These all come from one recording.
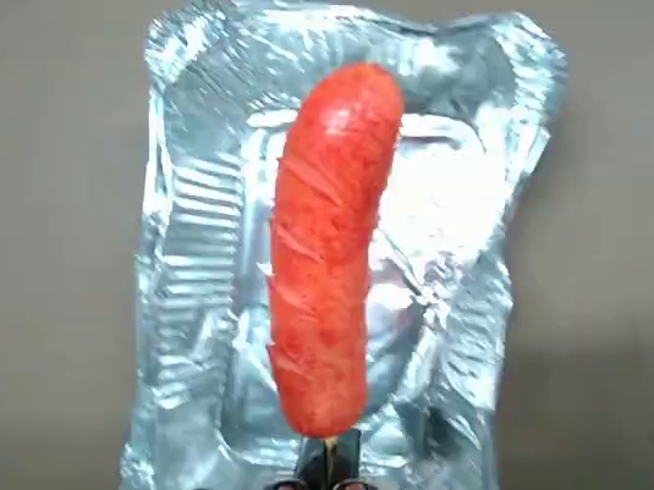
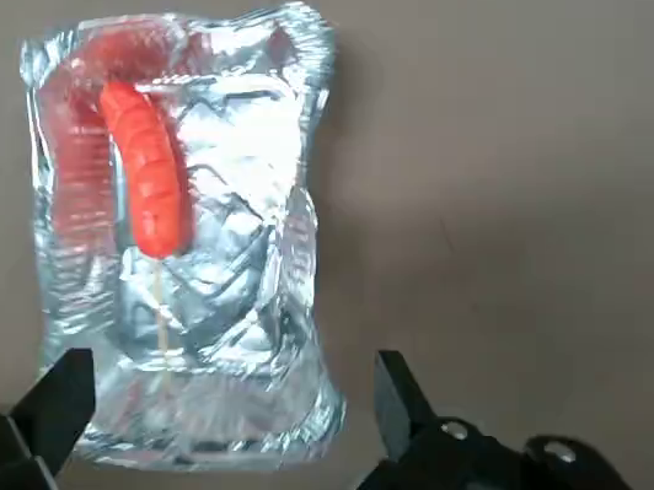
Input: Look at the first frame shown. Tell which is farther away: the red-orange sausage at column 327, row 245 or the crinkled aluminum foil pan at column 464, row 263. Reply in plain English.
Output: I think the crinkled aluminum foil pan.
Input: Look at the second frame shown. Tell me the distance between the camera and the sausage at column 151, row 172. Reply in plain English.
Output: 10.4 in.
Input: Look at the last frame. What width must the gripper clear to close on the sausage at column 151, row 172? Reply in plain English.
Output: I'd say 1.3 in.
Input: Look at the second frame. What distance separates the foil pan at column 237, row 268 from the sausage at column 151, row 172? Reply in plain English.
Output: Roughly 2.8 in in a straight line.
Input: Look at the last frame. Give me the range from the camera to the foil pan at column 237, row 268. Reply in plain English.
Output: The depth is 10.5 in.
